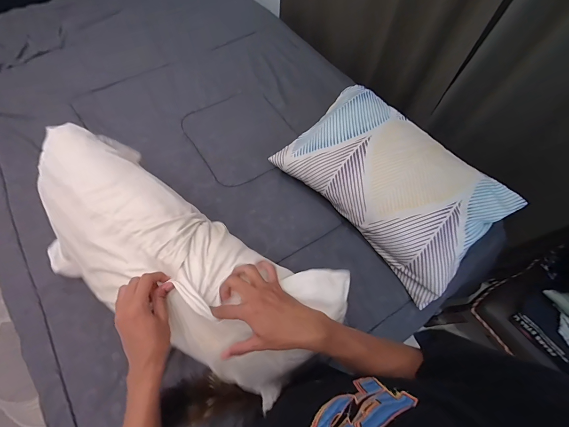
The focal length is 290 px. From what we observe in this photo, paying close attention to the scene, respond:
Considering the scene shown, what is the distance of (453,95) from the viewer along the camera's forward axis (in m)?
0.926

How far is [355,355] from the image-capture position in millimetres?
366

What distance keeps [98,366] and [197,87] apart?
0.934 m

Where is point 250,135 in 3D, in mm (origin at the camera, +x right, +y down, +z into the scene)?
(-121, -280, 1032)

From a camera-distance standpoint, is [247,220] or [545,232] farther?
[545,232]

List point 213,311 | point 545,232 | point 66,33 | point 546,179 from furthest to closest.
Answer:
point 66,33 → point 545,232 → point 546,179 → point 213,311

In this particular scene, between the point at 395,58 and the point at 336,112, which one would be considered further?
the point at 395,58

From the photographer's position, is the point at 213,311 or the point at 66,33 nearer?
the point at 213,311

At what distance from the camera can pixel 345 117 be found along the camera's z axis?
34.64 inches

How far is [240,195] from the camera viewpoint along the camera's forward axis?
3.033ft

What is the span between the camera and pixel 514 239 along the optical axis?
1073 millimetres

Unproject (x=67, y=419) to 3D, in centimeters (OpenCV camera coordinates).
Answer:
(-48.9, 46.5, 64.8)

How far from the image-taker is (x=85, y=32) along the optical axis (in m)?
1.159

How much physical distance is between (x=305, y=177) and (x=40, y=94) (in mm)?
1010

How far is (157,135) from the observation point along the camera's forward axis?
3.301 feet

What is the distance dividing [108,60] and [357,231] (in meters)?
1.179

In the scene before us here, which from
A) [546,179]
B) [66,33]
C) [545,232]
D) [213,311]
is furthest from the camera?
[66,33]

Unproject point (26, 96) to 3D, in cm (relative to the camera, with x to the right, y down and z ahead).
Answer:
(-91.9, -41.6, 102.0)

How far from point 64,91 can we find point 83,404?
102.9cm

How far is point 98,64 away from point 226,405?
1.287 meters

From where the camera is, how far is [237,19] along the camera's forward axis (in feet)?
4.048

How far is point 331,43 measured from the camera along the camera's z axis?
125.4cm

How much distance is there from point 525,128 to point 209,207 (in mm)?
916
